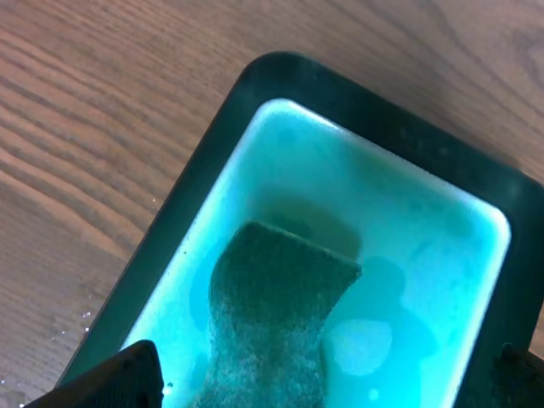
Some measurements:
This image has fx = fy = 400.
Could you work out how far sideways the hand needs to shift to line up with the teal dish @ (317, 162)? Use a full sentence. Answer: To line the gripper up with the teal dish, it needs to move 0.5 cm left.
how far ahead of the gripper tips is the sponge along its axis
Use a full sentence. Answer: The gripper's remaining advance to be level with the sponge is 8.4 cm.
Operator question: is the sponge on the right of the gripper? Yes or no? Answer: no
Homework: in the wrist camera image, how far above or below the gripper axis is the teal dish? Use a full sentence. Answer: In the end effector frame, the vertical misalignment between the approach axis and the teal dish is 0.2 cm up.
